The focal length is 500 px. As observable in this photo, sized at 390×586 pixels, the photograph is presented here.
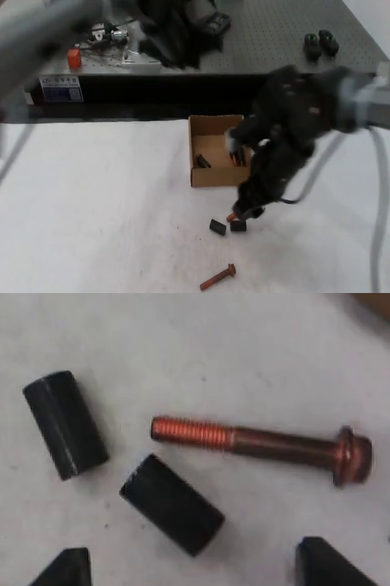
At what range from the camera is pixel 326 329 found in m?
0.162

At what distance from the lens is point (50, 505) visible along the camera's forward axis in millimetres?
168

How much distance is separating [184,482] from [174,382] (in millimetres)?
33

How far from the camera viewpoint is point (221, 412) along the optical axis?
16.5 centimetres

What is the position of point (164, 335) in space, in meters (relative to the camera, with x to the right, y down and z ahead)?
(-0.010, -0.034, 0.162)

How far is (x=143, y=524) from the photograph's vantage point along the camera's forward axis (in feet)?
0.553

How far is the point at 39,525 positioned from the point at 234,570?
67 mm

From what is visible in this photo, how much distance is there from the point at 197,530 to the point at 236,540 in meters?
0.019

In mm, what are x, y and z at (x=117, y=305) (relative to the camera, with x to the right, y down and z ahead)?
(-25, -44, 162)

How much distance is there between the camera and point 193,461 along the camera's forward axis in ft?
0.546

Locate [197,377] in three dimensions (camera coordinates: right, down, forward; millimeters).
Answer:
(1, -20, 164)

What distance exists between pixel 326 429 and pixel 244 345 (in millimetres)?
39

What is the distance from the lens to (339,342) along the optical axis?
162mm

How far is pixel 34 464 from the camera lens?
0.167m

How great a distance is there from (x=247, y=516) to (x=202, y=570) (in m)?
0.024

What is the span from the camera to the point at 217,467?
16.7cm

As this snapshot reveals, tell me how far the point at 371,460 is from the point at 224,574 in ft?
0.199

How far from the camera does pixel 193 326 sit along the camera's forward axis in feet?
0.532
